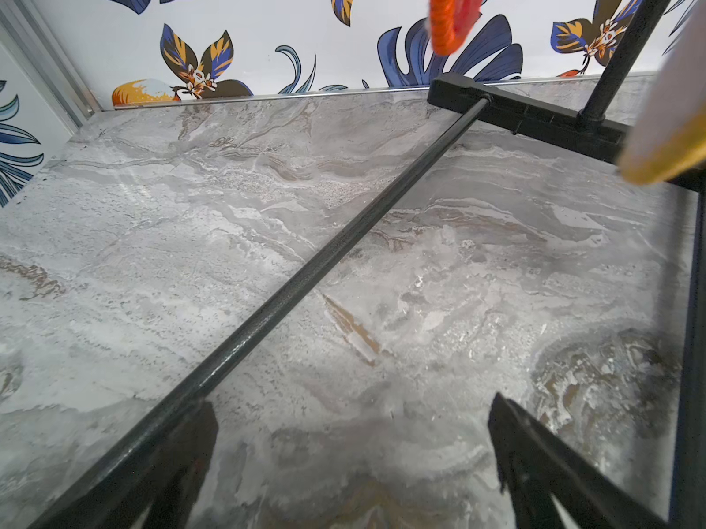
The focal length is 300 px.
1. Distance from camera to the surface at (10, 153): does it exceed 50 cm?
no
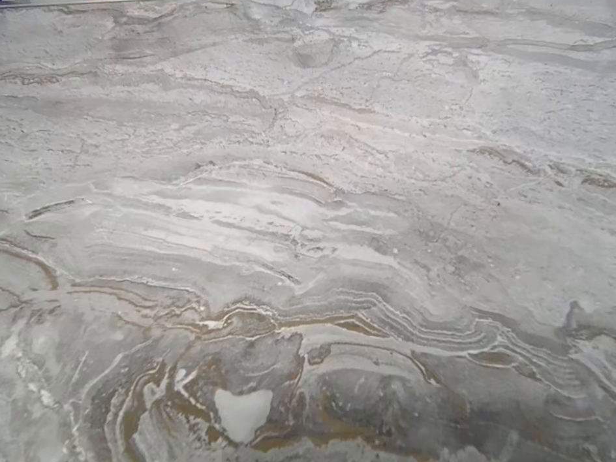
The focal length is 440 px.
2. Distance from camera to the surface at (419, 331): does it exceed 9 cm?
yes
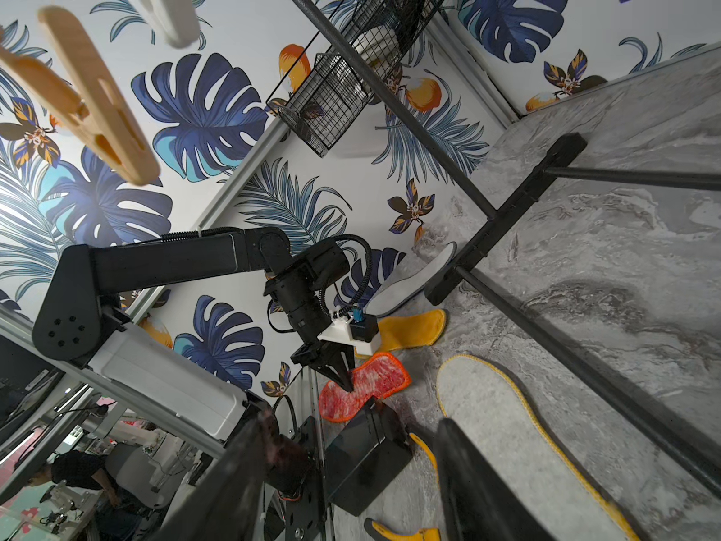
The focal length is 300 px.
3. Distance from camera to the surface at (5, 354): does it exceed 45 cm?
yes
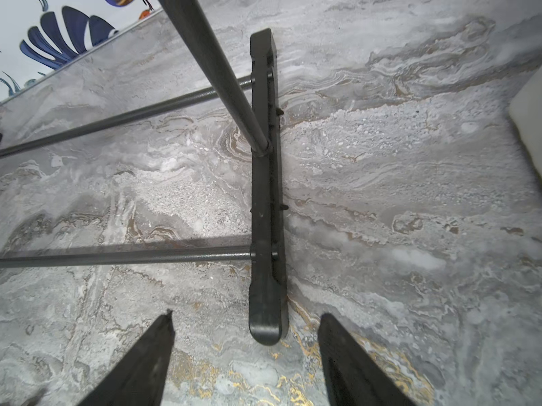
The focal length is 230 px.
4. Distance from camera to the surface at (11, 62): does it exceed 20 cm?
yes
